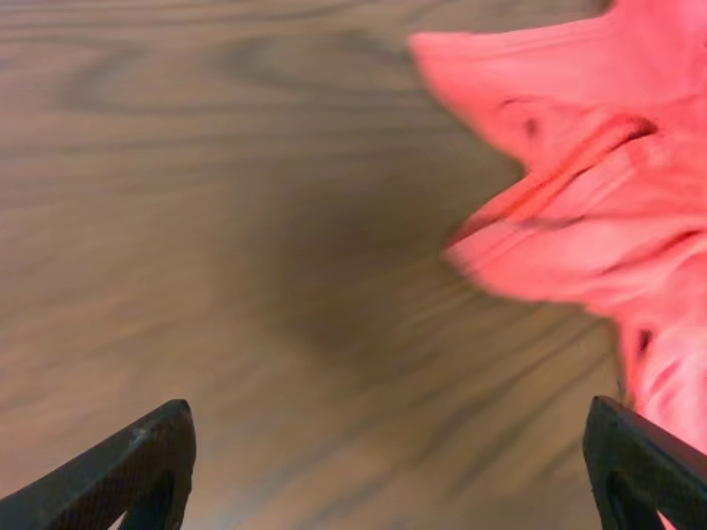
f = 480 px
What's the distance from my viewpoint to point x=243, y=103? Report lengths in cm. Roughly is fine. 28 cm.
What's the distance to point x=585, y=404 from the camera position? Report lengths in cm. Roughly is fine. 24 cm.
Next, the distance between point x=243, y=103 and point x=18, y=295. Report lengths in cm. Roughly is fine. 15 cm.
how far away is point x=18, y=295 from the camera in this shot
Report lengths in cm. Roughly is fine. 24 cm.
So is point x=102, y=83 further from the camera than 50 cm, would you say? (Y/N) N.
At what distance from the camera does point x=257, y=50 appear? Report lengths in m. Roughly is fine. 0.29 m.
